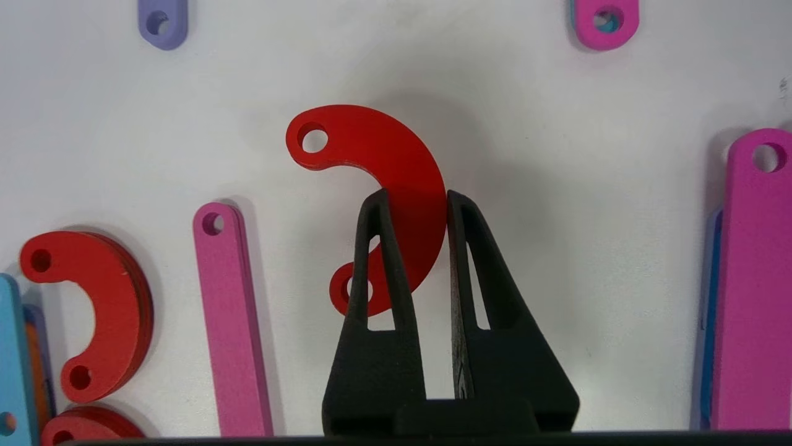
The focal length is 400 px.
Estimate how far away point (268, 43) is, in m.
0.16
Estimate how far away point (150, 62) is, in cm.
16.8
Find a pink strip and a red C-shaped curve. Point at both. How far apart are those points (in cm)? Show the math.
Pink strip: at (221, 243), depth ~ 15.2 cm
Red C-shaped curve: at (81, 257), depth ~ 15.9 cm
Gap across the image ~ 6.0 cm
Depth gap = 15.9 - 15.2 = 0.7 cm
Straight-line distance = sqrt(gap across the image**2 + depth gap**2) = sqrt(6.0**2 + 0.7**2) = 6.0 cm
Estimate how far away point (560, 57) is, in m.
0.14
